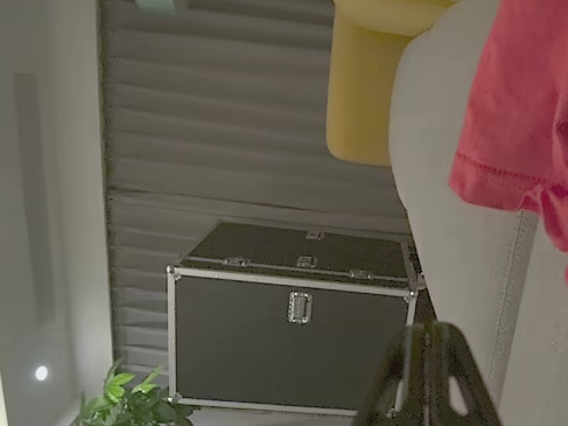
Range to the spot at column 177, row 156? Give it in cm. 392.9 centimetres.
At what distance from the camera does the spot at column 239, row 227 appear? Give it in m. 3.599 metres.
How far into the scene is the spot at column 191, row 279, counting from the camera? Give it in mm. 2839 millimetres.
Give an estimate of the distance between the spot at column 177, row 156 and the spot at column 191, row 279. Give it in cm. 128.8 centimetres.
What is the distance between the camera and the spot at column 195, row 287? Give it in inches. 112.1 inches.
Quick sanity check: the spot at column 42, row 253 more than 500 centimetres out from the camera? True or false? False.
